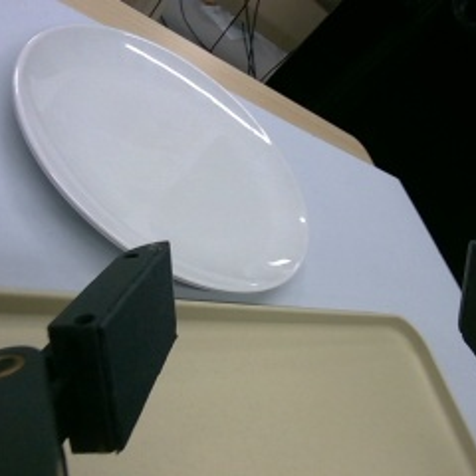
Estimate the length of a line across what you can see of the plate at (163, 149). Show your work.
Physical span ≈ 19.6 cm
Edges: (21, 55), (300, 264)
Apparent span = √((300 − 21)² + (264 − 55)²) = 349 px
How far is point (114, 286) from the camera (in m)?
0.076
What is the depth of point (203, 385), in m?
0.195
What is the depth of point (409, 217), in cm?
57.2
